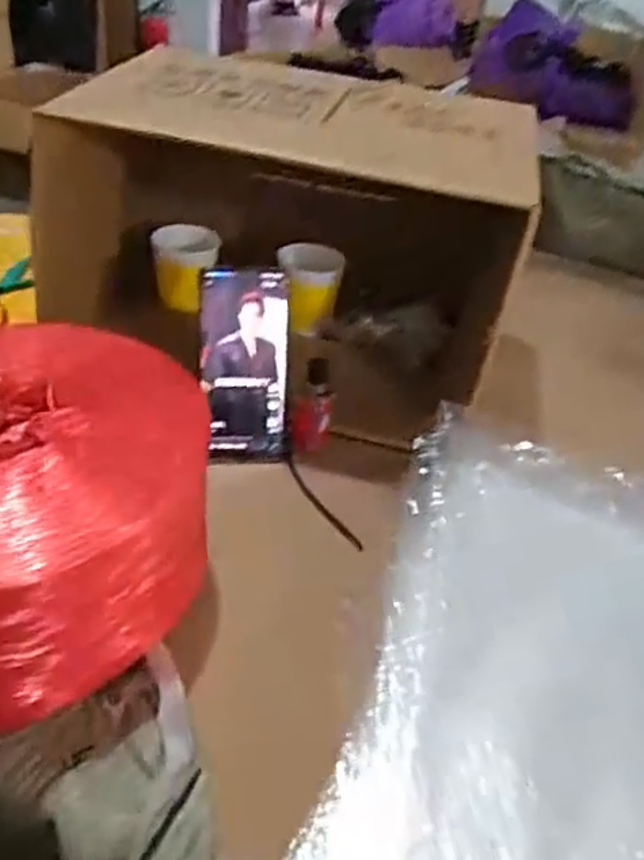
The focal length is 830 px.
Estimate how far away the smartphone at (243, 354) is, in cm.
69.9
